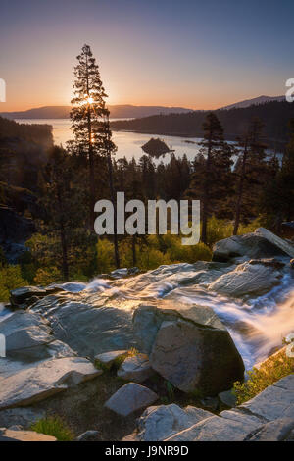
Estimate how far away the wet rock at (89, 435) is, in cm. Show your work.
Opposite edges: (77, 436), (100, 436)
True span ≈ 35.2 cm
Span in the image = 100 - 77 = 23 px
Focal length ≈ 280 px
Depth = focal length · true span / span in the image = 280 · 35.2 / 23 = 428.5 cm
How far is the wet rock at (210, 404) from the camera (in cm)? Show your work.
Opposite edges: (200, 402), (218, 402)
True span ≈ 33.5 cm
Span in the image = 218 - 200 = 18 px
Depth = focal length · true span / span in the image = 280 · 33.5 / 18 = 521.1 cm
